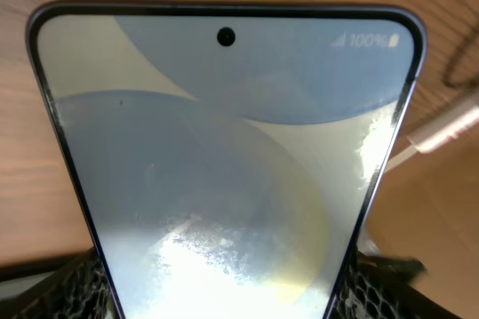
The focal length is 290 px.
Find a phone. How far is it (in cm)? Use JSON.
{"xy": [226, 106], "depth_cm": 6.0}
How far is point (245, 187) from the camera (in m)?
0.07
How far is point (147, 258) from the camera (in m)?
0.08
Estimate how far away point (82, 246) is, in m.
0.36
